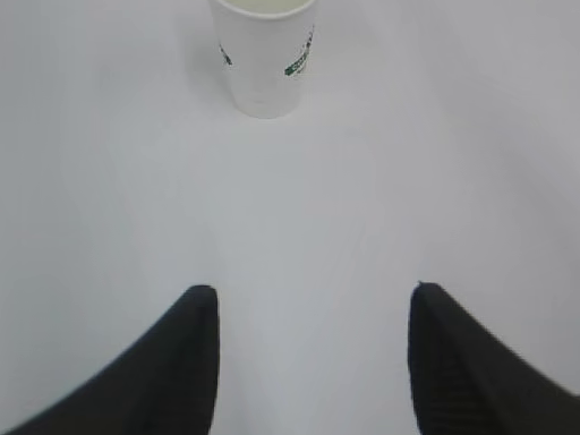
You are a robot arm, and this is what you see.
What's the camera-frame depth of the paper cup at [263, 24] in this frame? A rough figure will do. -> 304 millimeters, roughly.
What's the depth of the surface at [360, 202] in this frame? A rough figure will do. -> 365 millimeters, roughly.
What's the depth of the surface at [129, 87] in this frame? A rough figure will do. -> 403 millimeters, roughly.
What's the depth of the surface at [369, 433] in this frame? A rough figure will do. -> 297 millimeters, roughly.
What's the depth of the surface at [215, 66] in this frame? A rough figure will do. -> 417 millimeters, roughly.
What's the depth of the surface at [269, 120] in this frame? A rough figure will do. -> 395 millimeters, roughly.
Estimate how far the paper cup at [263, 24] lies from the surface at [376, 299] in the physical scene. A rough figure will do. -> 172 millimeters
